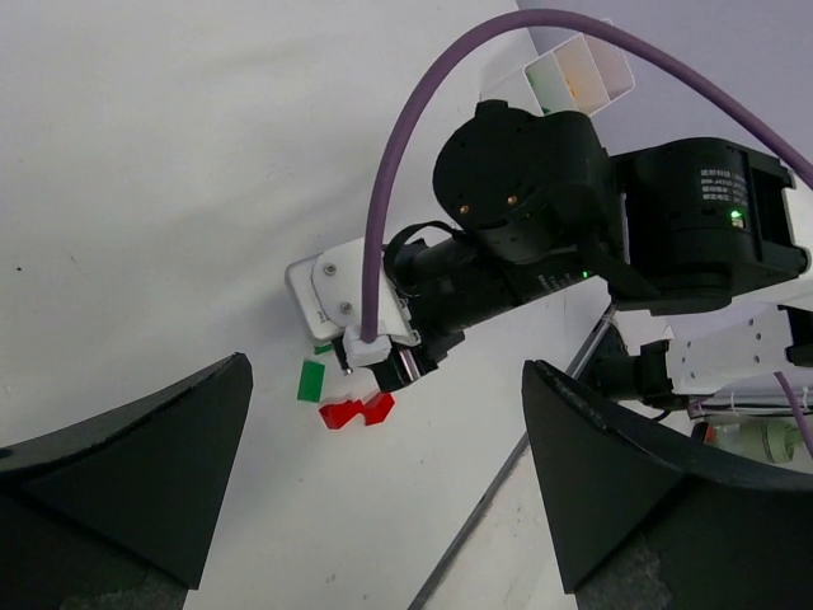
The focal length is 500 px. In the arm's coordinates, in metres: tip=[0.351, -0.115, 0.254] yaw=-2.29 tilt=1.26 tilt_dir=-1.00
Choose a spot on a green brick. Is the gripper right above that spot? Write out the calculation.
Green brick: pixel (311, 378)
Going straight down, the gripper lands at: (157, 406)
Offset right in the picture ≈ 0.114 m
Offset up in the picture ≈ 0.029 m
Picture right, in the arm's axes = (cos(yaw), sin(yaw)) = (cos(-2.29), sin(-2.29)) = (-0.659, -0.752)
Picture up, in the arm's axes = (-sin(yaw), cos(yaw)) = (0.752, -0.659)
Move = offset right × picture right + offset up × picture up = 0.114 × (-0.659, -0.752) + 0.029 × (0.752, -0.659) = (-0.053, -0.105) m
Goal = tip + move = (0.351, -0.115) + (-0.053, -0.105) = (0.298, -0.220) m
Distance to move = √((-0.053)² + (-0.105)²) = 0.118 m
Lined up (within 0.02 m)? 0.118 ≥ 0.02, so no
